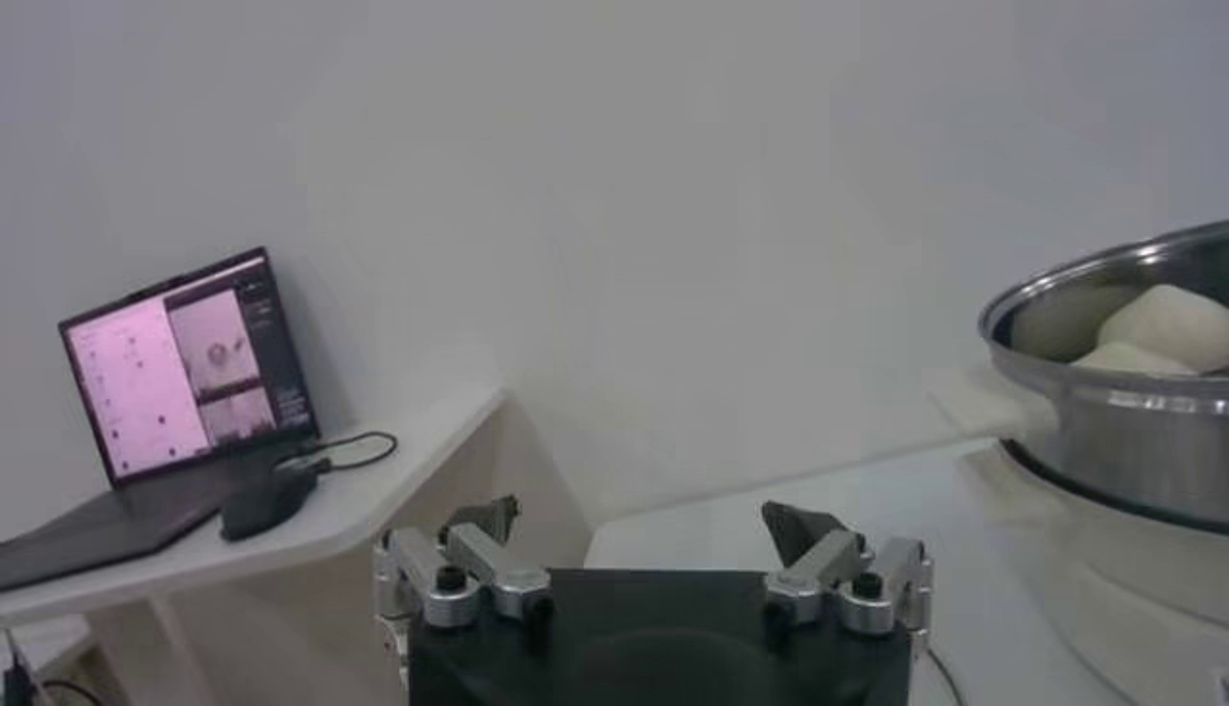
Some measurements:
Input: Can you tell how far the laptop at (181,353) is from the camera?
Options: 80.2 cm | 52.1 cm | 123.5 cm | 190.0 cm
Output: 80.2 cm
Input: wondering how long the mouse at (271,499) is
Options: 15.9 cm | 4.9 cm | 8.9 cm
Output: 8.9 cm
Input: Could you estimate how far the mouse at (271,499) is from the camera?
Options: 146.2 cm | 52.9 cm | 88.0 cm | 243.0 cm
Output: 52.9 cm
